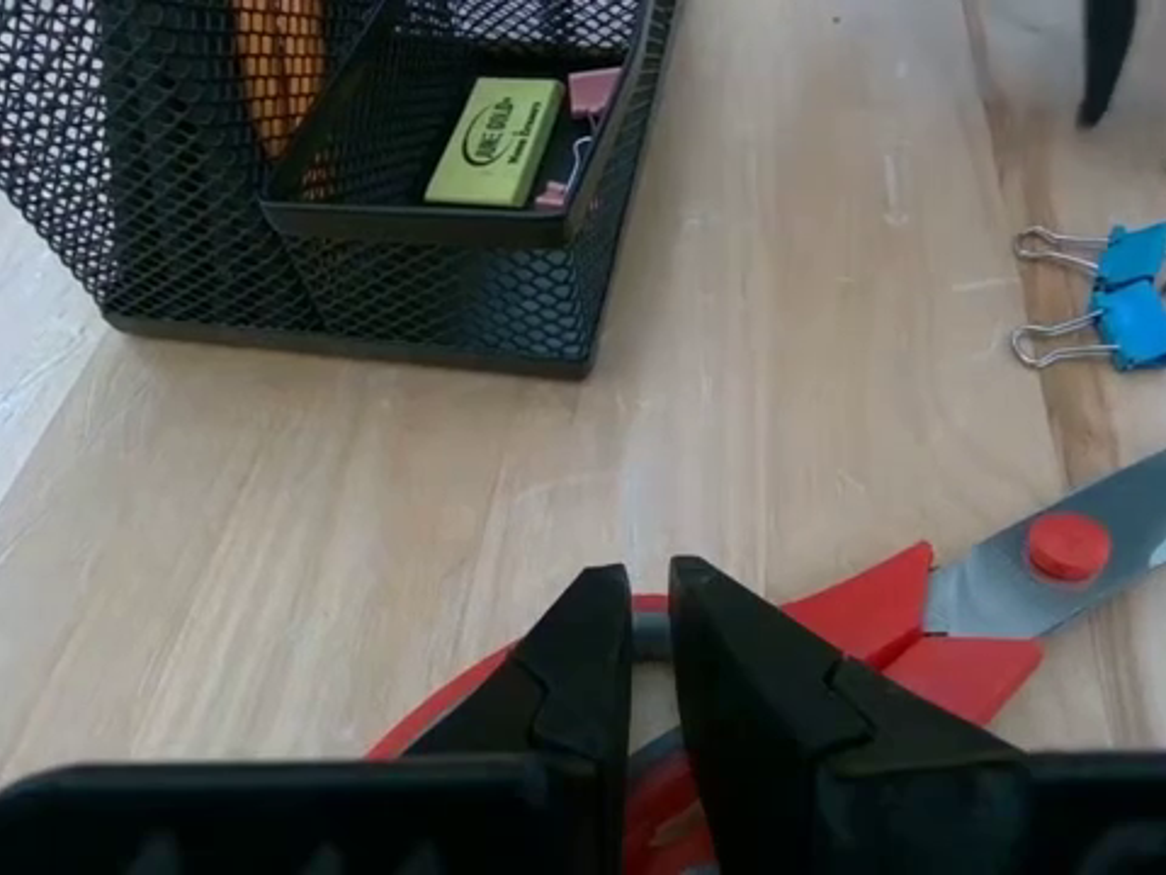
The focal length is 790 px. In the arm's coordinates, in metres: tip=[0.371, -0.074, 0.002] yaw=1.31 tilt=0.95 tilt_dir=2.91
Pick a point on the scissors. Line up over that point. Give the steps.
Scissors: pixel (1004, 584)
Going straight down, the gripper lands at: (640, 632)
Offset right in the image ≈ 0.053 m
Offset up in the image ≈ 0.001 m
Image right, in the arm's axes = (cos(yaw), sin(yaw)) = (cos(1.31), sin(1.31)) = (0.258, 0.966)
Image up, in the arm's axes = (-sin(yaw), cos(yaw)) = (-0.966, 0.258)
Move = offset right * image right + offset up * image up = 0.053 * (0.258, 0.966) + 0.001 * (-0.966, 0.258) = (0.013, 0.051) m
New position = tip + move = (0.371, -0.074) + (0.013, 0.051) = (0.384, -0.023) m
Distance to move = sqrt(0.013^2 + 0.051^2) = 0.053 m
Already lined up (within 0.02 m)? 0.053 >= 0.02, so no
